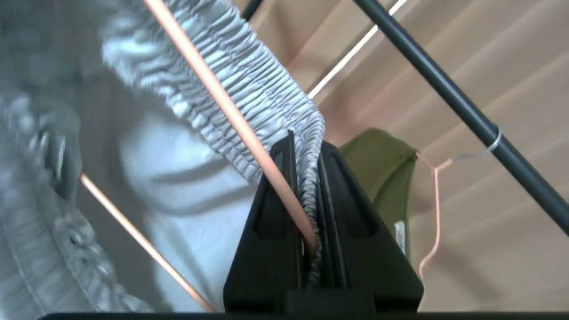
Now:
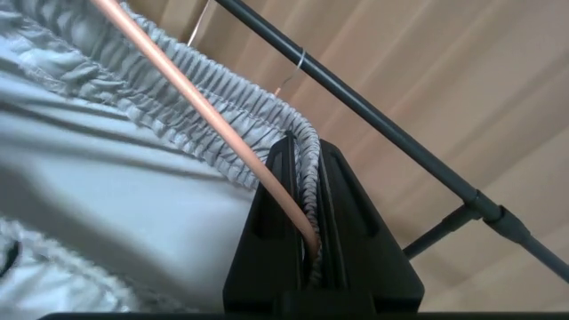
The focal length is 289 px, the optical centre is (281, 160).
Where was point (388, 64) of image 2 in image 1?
[562, 154]
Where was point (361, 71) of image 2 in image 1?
[522, 153]
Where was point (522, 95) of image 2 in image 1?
out of view
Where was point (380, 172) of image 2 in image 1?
[504, 264]
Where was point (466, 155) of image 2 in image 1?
out of view
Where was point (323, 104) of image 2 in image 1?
[460, 174]
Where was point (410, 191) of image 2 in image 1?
[537, 298]
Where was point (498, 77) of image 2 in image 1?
out of view
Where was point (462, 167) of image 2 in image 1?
out of view
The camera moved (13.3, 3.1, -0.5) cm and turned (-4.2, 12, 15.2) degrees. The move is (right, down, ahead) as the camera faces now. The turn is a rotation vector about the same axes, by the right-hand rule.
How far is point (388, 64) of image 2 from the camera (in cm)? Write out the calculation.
Same point in image 1: (562, 154)
Lens distortion: too large to triangulate
Depth: about 56.5 cm
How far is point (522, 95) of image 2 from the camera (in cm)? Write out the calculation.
Same point in image 1: out of view, so can't triangulate
Depth: about 55.7 cm
